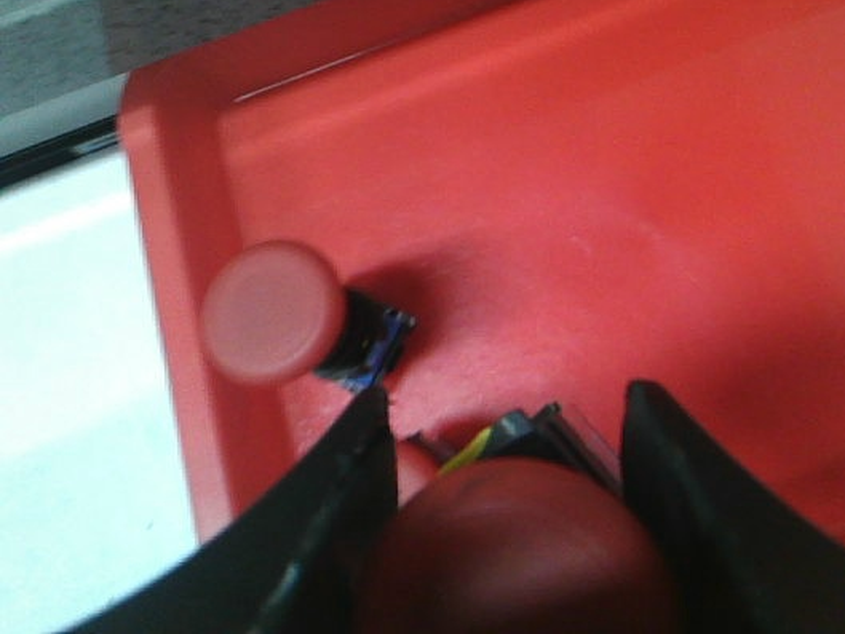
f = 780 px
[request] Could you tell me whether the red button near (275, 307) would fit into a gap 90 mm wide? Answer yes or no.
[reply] yes
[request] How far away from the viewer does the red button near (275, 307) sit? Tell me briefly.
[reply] Depth: 209 mm.
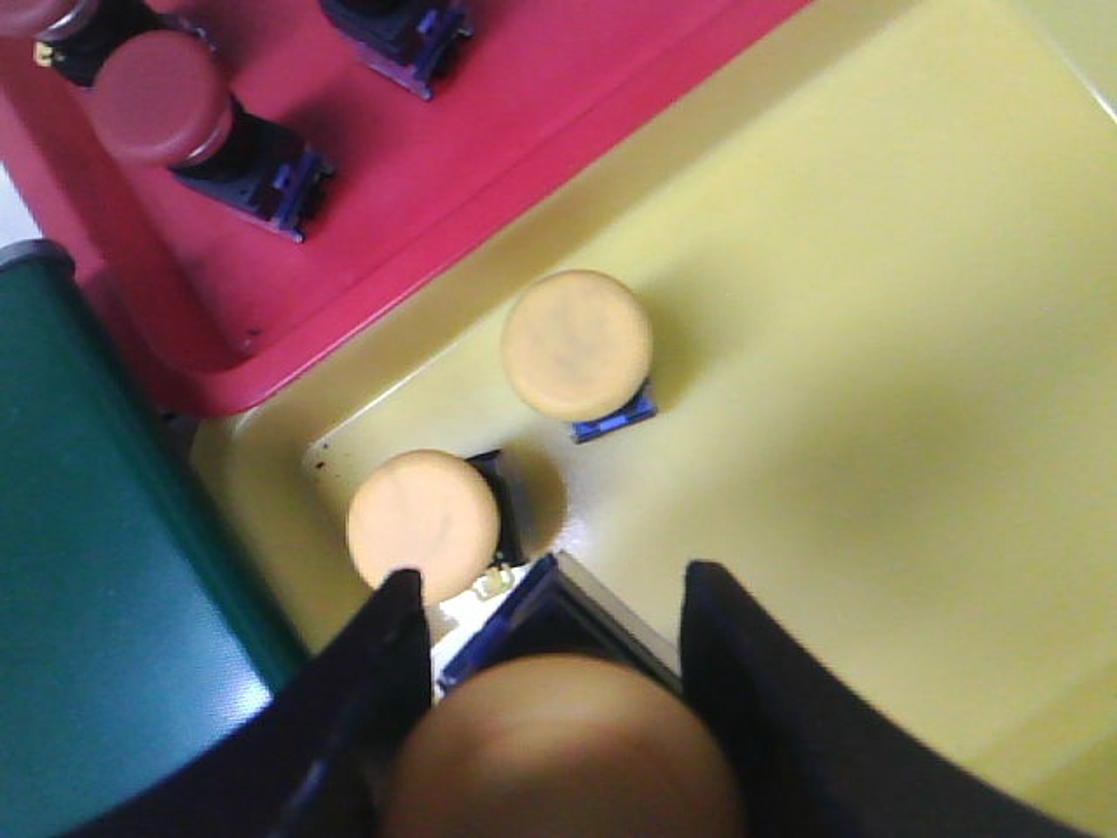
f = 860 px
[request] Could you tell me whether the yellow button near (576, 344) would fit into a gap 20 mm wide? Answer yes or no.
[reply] no
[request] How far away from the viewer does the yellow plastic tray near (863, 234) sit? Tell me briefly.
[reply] Depth: 283 mm.
